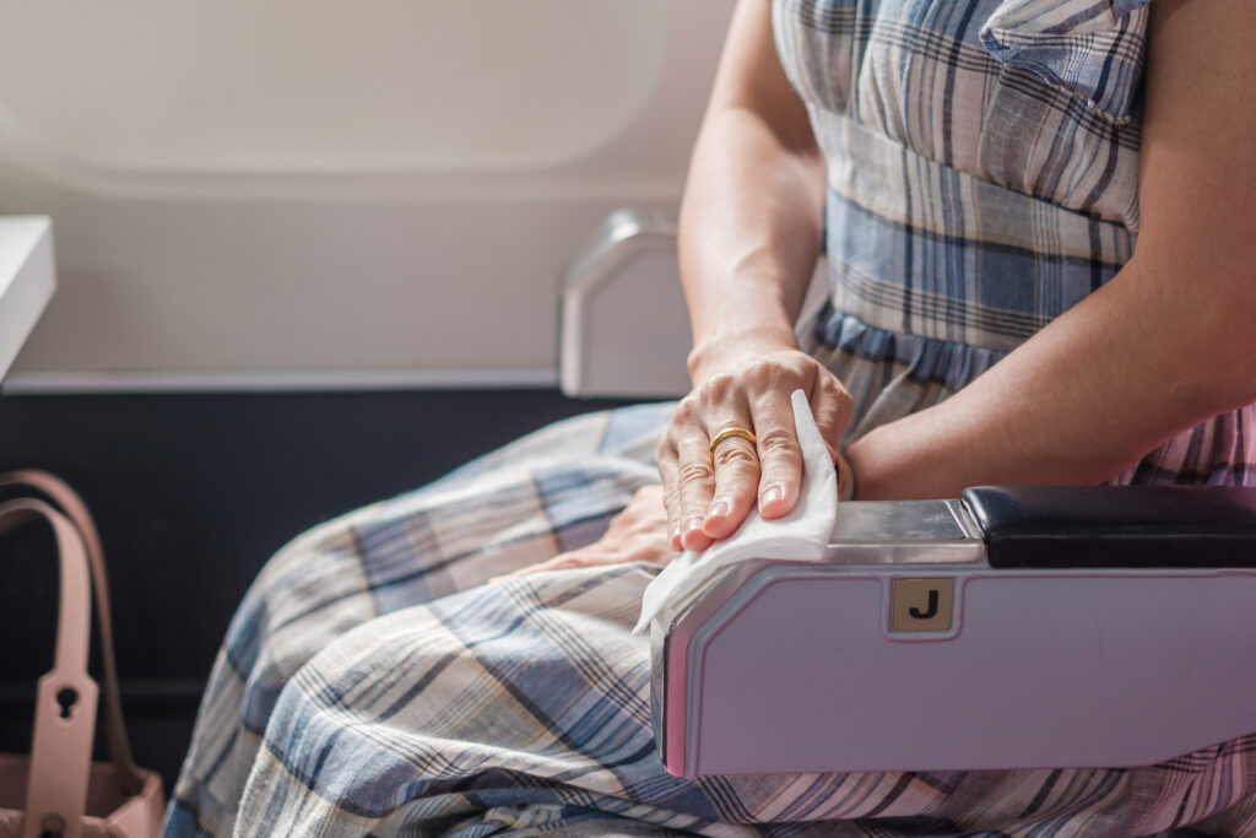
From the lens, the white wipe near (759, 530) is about 1165 mm away.
